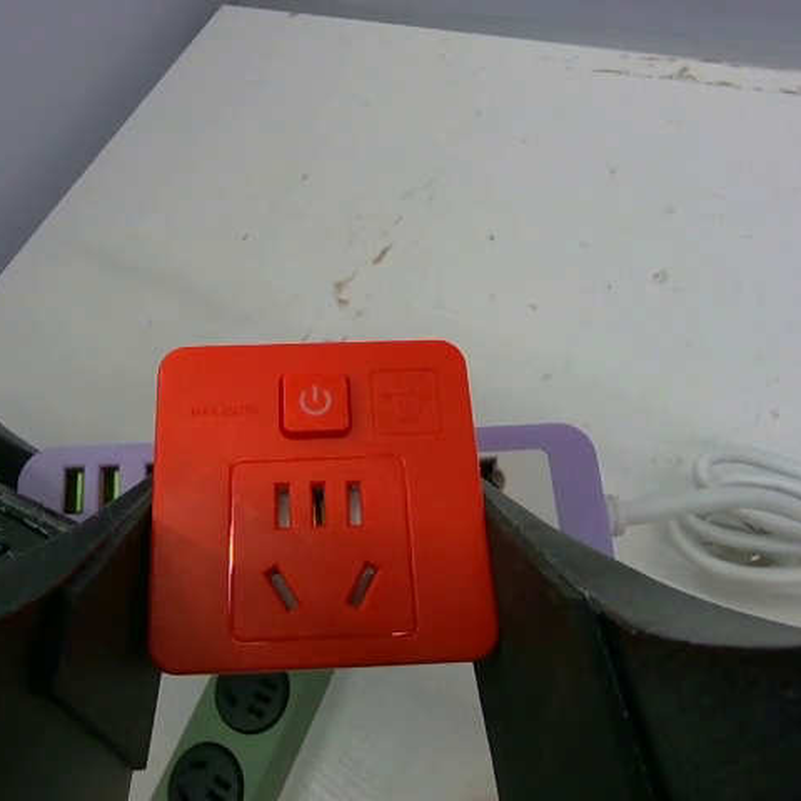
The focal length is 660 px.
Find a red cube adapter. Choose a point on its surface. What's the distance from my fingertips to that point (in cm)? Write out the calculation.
Where the fingertips would meet: pixel (319, 490), depth ≈ 14.9 cm
Red cube adapter: pixel (321, 533), depth ≈ 11.2 cm
Ahead = object depth - fingertip depth = 11.2 - 14.9 = -3.7 cm
Right of the fingertips ≈ 0.1 cm
Down from the fingertips ≈ 0.3 cm
Total distance = √(ahead² + right² + down²) = √((-3.7)² + 0.1² + 0.3²) = 3.7 cm
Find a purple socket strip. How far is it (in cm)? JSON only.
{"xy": [569, 451], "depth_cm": 17.3}
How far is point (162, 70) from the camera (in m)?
0.635
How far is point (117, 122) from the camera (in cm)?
61.7
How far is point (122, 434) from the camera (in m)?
0.428
